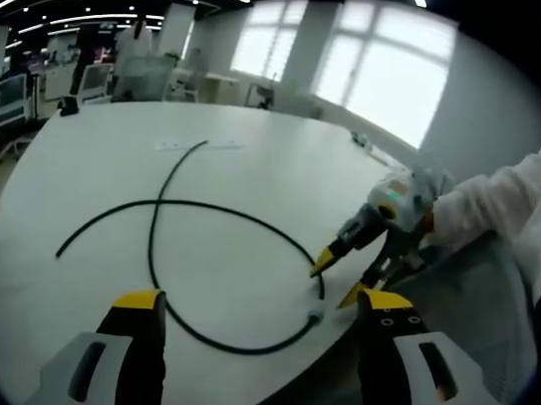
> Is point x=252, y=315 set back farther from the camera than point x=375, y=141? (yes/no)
no
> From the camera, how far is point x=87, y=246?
around 215 mm
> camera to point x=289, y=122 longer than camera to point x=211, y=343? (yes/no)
yes
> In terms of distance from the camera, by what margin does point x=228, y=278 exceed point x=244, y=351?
around 81 mm
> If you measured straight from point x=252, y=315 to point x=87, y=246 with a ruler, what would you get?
around 257 mm
